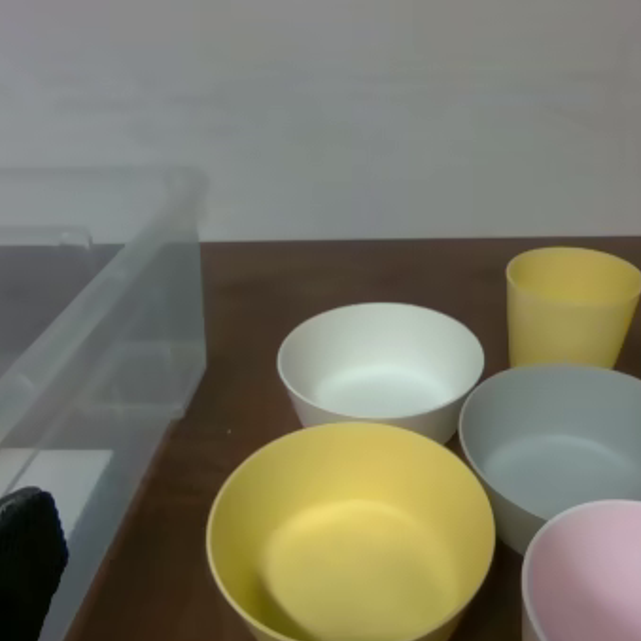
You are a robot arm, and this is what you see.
Tell me how the hand must move, in its own frame, to be at the pink cup @ 589,602. In centimetres, please. Tell me briefly.
Travel 8.8cm to the right, 11.3cm down and 8.8cm forward.
What forward advance puts the fingertips level with the white cup @ 379,362 (centimetres)? Tell me briefly.
29.0cm or so.
Sideways distance, fingertips to the white cup @ 379,362 (centimetres)? Tell me briefly.
Something like 2.0cm to the right.
In the approach direction, what's the distance between the fingertips and the yellow bowl @ 348,536 (centimetres)? Tell me briefly.
The yellow bowl @ 348,536: 15.6cm.
